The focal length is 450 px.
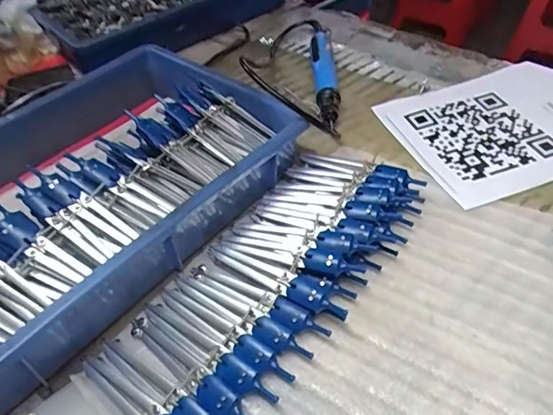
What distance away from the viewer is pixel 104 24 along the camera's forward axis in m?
0.776

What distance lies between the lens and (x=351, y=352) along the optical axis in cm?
38.3

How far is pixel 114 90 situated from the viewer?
2.029 ft

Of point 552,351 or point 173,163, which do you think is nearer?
point 552,351

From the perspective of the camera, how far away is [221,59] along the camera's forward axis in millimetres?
764

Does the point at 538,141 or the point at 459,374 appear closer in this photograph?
the point at 459,374

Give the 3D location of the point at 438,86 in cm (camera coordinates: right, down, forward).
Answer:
(23.9, -17.8, 66.1)

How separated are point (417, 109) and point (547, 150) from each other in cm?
16.7

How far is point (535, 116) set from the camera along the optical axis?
0.599 meters

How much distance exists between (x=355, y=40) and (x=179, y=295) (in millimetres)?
567

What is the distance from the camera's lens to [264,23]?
838mm

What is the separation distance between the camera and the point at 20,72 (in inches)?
31.66

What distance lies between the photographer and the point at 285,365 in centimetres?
37.3

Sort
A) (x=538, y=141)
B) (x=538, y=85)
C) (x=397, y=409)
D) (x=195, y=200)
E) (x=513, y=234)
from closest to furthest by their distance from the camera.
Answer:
(x=397, y=409)
(x=195, y=200)
(x=513, y=234)
(x=538, y=141)
(x=538, y=85)

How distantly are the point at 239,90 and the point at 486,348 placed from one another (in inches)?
14.88

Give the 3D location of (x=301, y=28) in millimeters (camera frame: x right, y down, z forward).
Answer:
(45, -321, 805)

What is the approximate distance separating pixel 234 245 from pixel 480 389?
0.251 metres

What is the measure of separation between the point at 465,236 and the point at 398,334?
14.4 centimetres

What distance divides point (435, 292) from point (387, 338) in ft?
0.230

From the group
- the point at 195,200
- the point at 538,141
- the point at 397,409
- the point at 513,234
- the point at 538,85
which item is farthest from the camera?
the point at 538,85

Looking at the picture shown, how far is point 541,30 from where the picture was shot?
1.906m

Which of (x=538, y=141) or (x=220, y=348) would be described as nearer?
(x=220, y=348)

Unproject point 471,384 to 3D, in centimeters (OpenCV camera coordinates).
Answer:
(15.7, 14.2, 36.0)
